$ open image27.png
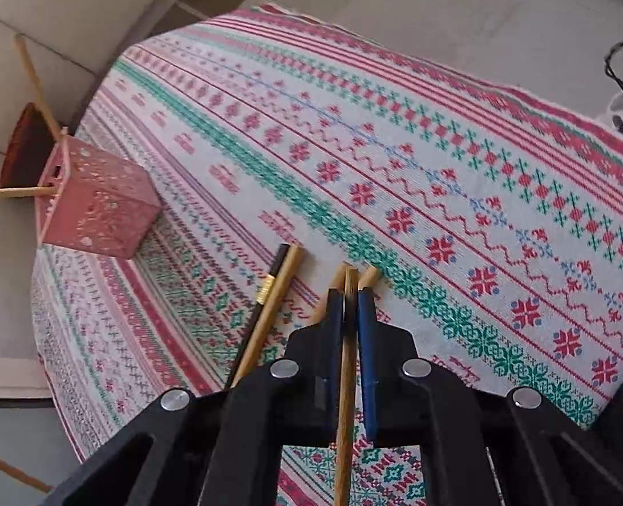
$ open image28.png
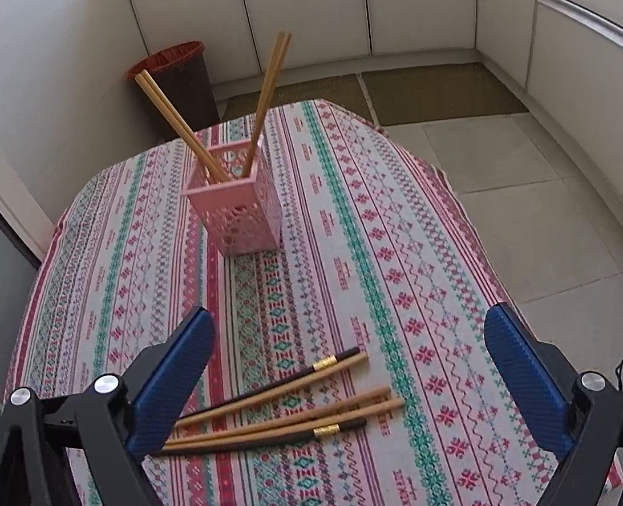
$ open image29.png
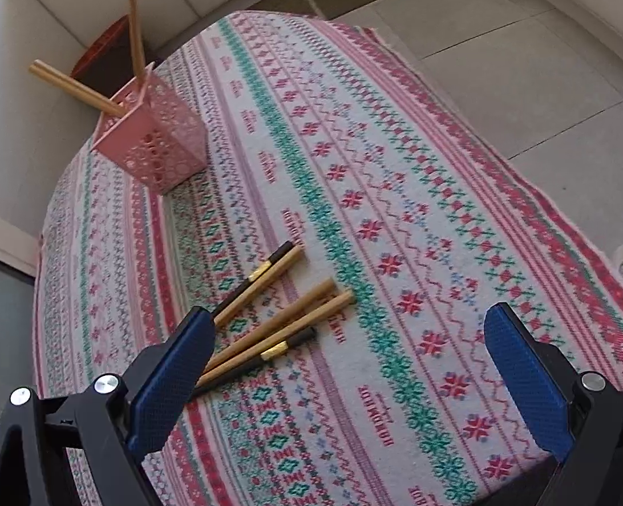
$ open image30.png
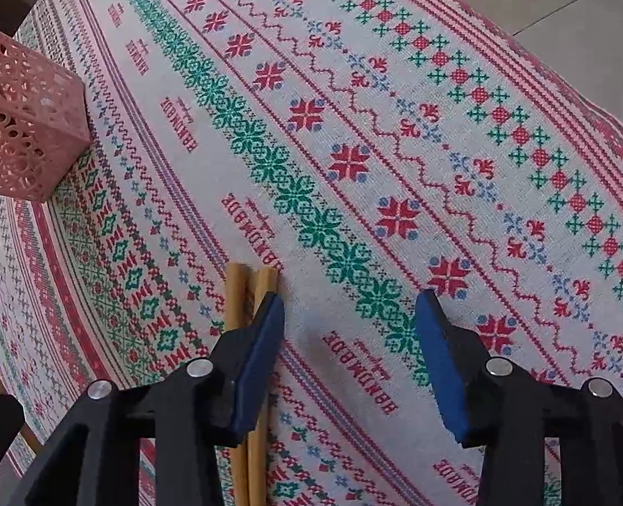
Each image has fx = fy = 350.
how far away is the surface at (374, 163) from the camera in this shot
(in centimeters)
About 12.8 centimetres.
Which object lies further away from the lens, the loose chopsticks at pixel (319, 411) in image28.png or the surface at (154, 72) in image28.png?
The surface at (154, 72) in image28.png.
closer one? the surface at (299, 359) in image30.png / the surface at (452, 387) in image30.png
The surface at (452, 387) in image30.png.
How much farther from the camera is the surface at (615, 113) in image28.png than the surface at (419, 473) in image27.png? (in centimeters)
29.5 centimetres.
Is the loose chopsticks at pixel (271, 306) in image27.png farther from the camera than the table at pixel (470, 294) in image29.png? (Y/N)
Y.
